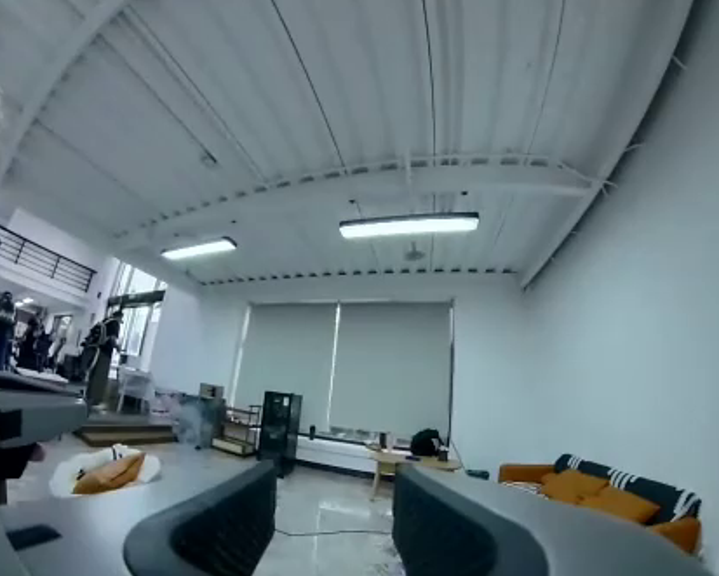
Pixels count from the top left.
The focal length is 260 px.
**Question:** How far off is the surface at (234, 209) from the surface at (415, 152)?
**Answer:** It comes to 5.8 feet.

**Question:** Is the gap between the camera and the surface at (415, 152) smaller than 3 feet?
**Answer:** No

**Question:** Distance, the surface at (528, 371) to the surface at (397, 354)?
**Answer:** It's about 5.8 feet.

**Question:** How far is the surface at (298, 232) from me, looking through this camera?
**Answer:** Roughly 10.1 feet.

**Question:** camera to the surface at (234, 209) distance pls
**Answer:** It's 8.1 feet away.

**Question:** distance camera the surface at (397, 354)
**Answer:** The camera is 11.9 feet from the surface at (397, 354).

